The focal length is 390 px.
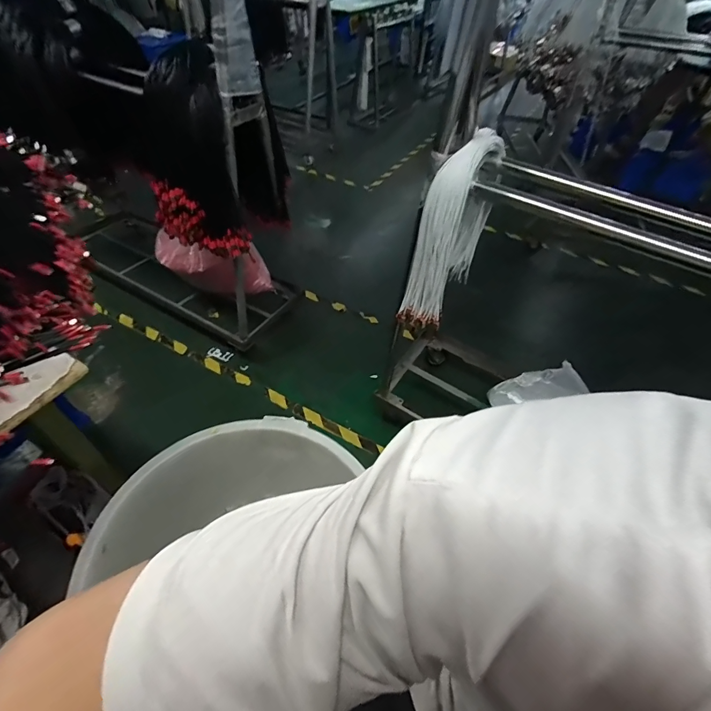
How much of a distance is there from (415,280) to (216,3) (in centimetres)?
78.7

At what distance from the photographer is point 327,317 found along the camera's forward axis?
6.149ft

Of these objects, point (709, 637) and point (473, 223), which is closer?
point (709, 637)

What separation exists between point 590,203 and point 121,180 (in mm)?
1763

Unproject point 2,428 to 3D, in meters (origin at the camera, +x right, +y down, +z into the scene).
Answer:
(-0.434, 0.090, 0.483)

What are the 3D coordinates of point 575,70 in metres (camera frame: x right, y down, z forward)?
(1.152, -1.491, 2.054)

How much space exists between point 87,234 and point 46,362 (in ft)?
6.201

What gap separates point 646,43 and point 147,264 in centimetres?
259.6

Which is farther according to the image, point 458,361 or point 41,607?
point 458,361

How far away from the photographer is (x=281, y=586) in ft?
0.490

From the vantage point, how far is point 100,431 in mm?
1346

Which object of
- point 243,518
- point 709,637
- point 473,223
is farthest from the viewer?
point 473,223

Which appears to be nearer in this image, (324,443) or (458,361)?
(324,443)

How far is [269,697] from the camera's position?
0.141 metres

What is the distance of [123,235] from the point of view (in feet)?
6.803

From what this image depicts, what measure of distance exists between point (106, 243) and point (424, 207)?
74.22 inches

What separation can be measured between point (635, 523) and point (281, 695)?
13.4cm

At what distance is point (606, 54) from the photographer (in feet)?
5.886

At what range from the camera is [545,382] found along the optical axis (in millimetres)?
1340

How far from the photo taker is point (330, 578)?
0.481 ft

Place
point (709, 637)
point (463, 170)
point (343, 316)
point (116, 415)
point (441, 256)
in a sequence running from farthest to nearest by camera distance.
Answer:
1. point (343, 316)
2. point (116, 415)
3. point (441, 256)
4. point (463, 170)
5. point (709, 637)

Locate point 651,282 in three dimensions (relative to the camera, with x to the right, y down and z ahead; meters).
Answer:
(1.431, -0.354, 1.899)

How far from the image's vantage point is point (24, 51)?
1.225 metres
